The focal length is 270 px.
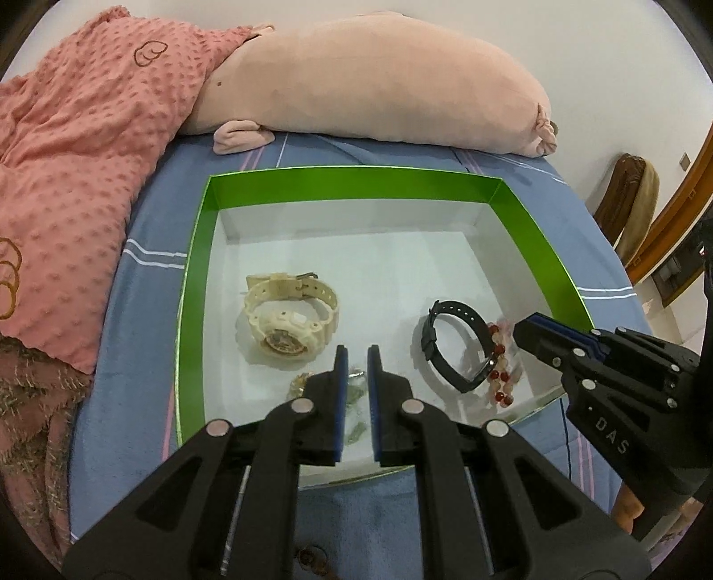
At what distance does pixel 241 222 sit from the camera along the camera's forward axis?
22.0 cm

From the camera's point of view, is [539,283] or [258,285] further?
[539,283]

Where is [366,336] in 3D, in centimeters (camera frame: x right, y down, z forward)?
(0.8, 4.0, 20.4)

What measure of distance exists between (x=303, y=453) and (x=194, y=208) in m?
0.279

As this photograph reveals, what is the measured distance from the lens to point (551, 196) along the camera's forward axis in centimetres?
40.0

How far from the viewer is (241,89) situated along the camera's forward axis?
282 millimetres

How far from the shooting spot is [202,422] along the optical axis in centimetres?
11.5

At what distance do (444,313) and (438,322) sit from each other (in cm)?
1.0

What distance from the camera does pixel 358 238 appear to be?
25.7 cm

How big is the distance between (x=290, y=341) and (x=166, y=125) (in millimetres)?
320

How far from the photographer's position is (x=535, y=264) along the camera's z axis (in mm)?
213

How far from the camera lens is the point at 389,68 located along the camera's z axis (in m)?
0.280

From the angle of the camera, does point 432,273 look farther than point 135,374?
Yes

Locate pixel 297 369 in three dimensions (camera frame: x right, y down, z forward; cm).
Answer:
(-4.1, 5.9, 18.2)

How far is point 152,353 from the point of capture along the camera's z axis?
6.51 inches

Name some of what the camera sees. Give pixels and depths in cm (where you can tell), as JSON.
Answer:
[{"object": "green-walled box", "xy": [348, 176], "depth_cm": 20.8}, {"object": "black band", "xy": [450, 350]}, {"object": "long pink plush pillow", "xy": [370, 85], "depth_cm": 29.0}, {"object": "cream watch", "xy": [288, 321], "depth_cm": 15.7}, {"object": "pink dotted blanket", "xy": [76, 134]}]

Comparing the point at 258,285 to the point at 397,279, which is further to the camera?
the point at 397,279

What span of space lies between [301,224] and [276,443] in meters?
0.203
